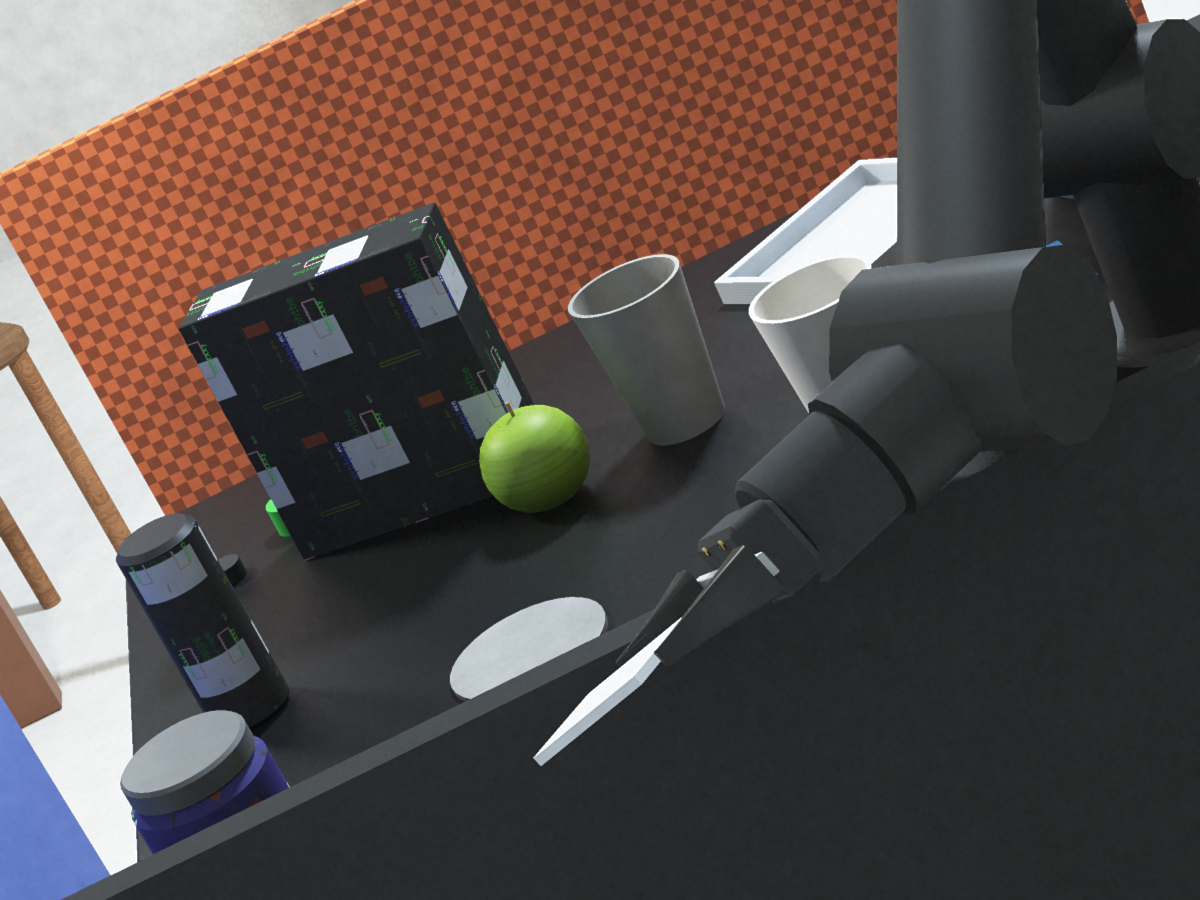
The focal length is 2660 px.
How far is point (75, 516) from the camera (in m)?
3.92
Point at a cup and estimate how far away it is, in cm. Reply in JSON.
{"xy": [651, 346], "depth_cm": 168.3}
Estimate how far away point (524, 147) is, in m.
2.26
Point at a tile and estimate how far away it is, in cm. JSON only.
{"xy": [604, 698], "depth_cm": 110.4}
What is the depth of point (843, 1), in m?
2.26
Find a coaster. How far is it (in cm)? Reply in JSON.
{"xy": [525, 643], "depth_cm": 155.5}
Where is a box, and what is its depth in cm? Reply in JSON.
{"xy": [359, 379], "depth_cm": 173.9}
